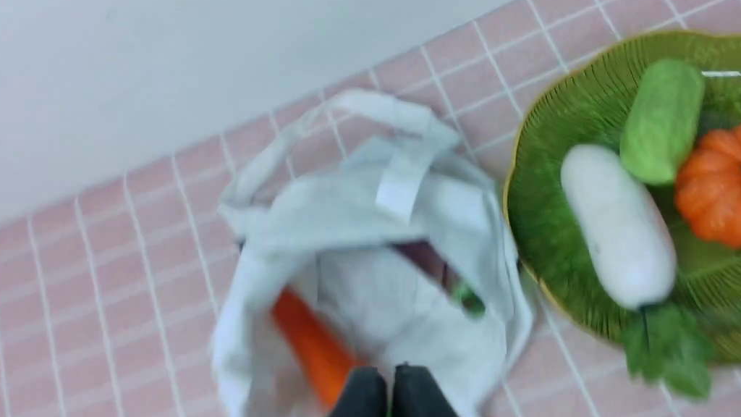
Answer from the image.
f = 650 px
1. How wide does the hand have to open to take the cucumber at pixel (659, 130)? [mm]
43
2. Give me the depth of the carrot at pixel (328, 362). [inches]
16.8
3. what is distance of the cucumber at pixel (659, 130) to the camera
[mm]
418
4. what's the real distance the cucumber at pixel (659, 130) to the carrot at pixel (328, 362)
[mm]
259
